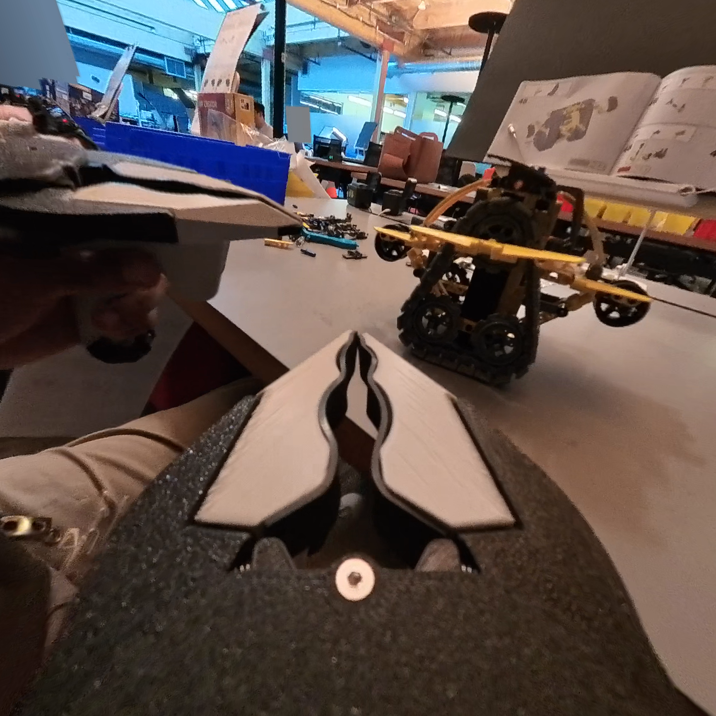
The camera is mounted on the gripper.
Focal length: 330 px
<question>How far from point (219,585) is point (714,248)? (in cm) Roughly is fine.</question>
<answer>About 191 cm, straight-line.</answer>
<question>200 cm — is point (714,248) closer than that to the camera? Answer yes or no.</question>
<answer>Yes.</answer>
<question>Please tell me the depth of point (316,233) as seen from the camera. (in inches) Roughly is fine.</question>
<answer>The depth is 22 in.</answer>
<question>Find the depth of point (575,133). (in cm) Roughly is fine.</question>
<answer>Estimated at 48 cm.</answer>
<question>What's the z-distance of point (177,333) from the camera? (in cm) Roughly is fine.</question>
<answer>84 cm.</answer>
